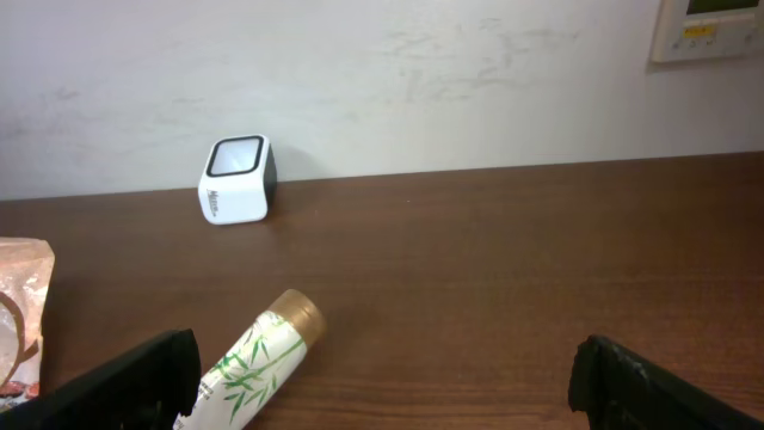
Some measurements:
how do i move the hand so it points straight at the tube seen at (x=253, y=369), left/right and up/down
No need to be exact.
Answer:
To point right at the tube seen at (x=253, y=369), I need to shift 9 cm left and 14 cm down.
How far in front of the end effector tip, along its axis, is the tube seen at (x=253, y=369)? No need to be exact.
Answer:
In the pointing direction, the distance still to close between the jaws and the tube seen at (x=253, y=369) is 13 cm.
